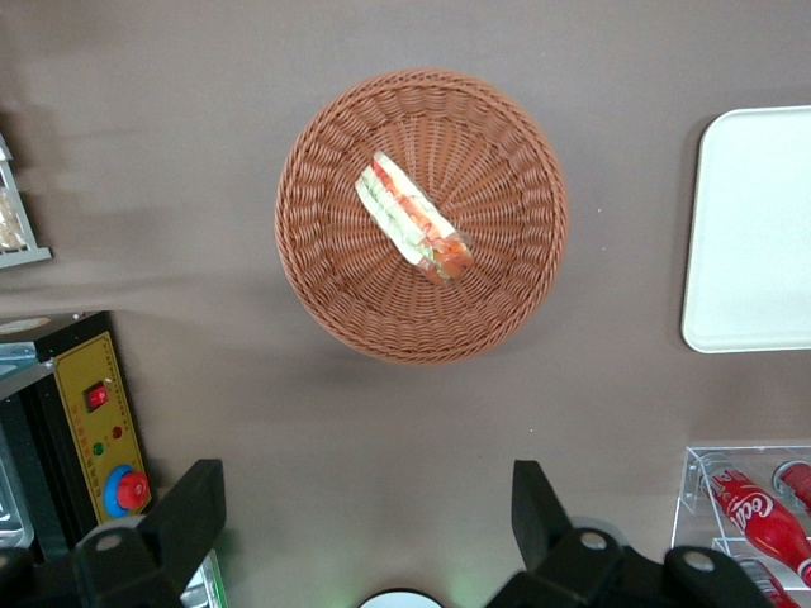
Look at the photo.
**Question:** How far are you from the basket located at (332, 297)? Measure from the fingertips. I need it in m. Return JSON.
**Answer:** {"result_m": 0.390}

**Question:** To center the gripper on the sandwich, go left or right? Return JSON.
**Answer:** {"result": "right"}

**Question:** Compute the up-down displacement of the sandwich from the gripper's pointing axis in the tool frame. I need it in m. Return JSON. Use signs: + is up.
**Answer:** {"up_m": 0.073}

